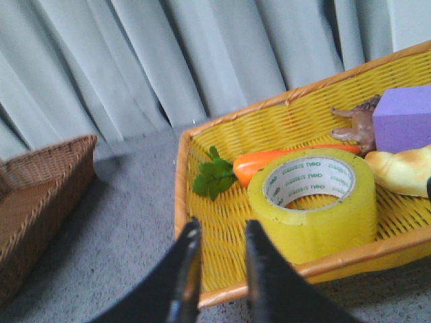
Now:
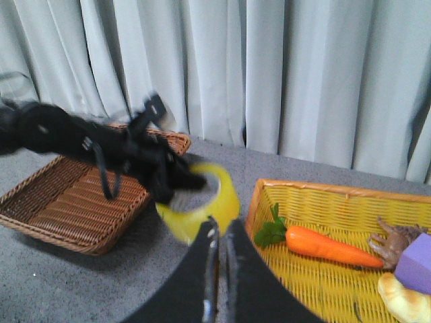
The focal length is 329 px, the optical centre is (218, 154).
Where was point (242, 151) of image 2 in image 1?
[168, 131]
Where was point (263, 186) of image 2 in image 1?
[191, 137]
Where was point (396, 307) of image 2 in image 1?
[397, 176]
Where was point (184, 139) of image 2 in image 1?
[88, 137]
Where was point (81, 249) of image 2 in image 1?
out of view
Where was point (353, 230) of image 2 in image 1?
[313, 138]
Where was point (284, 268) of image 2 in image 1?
[248, 210]
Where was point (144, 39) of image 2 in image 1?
[0, 47]
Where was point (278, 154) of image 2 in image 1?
[208, 116]
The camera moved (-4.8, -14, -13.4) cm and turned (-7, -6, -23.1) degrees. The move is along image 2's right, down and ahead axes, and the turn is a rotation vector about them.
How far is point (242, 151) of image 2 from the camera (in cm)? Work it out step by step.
Match in image 1: (168, 131)
Lens distortion: small
With the camera's turn undone = (168, 131) rotated by (7, 6, 23.1) degrees = (223, 80)
Shift in y = 80 - 151 = -71 px
Pixels from centre = 80 - 154 = -74 px
Depth = (focal length * move down - pixels from centre * move ahead) / shift = (329 * (-14) - (-74) * (-13.4)) / (-71) = (-4606 - 991.6) / (-71) = -5597.6 / (-71) = 78.8 cm
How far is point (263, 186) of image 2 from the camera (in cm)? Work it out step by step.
Match in image 1: (191, 137)
Lens distortion: small
With the camera's turn undone = (191, 137) rotated by (7, 6, 23.1) degrees = (242, 95)
Shift in y = 95 - 186 = -91 px
Pixels from centre = 95 - 154 = -59 px
Depth = (focal length * move down - pixels from centre * move ahead) / shift = (329 * (-14) - (-59) * (-13.4)) / (-91) = (-4606 - 790.6) / (-91) = -5396.6 / (-91) = 59.3 cm
